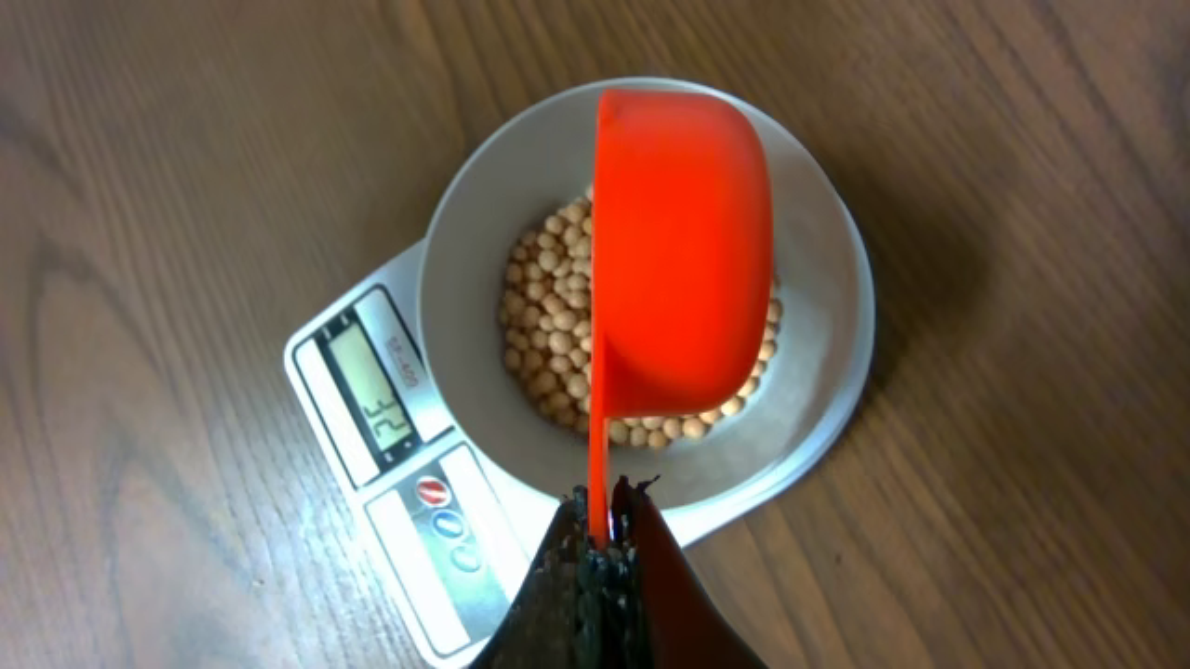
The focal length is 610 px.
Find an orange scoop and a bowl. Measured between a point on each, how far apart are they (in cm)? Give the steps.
Orange scoop: pixel (683, 210), depth ≈ 9.5 cm
Bowl: pixel (527, 173), depth ≈ 18.2 cm
Difference across the image ≈ 4.4 cm
Depth difference = 18.2 - 9.5 = 8.7 cm
Distance = sqrt(difference across the image^2 + depth difference^2) = sqrt(4.4^2 + 8.7^2) = 9.7 cm
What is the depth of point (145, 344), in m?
0.289
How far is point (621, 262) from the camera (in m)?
0.093
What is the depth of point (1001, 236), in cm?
22.0
